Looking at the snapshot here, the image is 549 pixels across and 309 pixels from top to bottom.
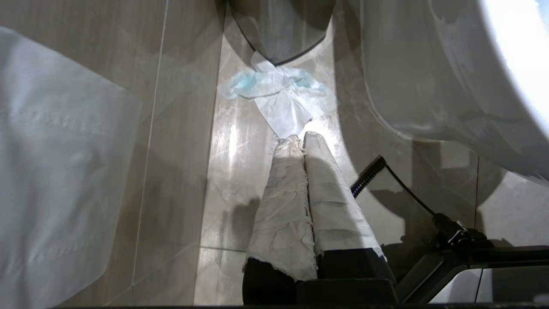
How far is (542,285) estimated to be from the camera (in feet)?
1.211

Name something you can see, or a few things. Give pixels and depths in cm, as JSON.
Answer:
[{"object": "toilet bowl", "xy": [429, 85], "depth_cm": 42.2}, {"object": "crumpled tissue", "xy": [281, 92], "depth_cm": 64.6}, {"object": "big pale sheet", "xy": [52, 171], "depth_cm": 10.8}]

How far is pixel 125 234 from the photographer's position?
0.339 m

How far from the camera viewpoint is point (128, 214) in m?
0.341

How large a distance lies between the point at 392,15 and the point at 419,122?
210mm

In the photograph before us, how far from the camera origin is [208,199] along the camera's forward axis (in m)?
0.633

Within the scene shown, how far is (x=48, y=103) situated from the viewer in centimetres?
10.2

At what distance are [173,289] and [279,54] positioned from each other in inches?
20.24

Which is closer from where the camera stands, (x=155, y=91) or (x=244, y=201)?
(x=155, y=91)

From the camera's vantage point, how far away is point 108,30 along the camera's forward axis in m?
0.280

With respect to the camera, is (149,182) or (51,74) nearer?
(51,74)

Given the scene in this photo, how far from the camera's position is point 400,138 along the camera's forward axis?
64.9 centimetres

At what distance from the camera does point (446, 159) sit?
643 mm

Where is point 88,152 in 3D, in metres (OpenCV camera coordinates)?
(-0.084, -0.002, 0.125)

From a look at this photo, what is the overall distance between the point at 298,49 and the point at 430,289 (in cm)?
51.3

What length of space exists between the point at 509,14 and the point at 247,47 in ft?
1.746

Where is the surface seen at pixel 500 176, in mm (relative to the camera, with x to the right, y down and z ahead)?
(527, 48, 637)
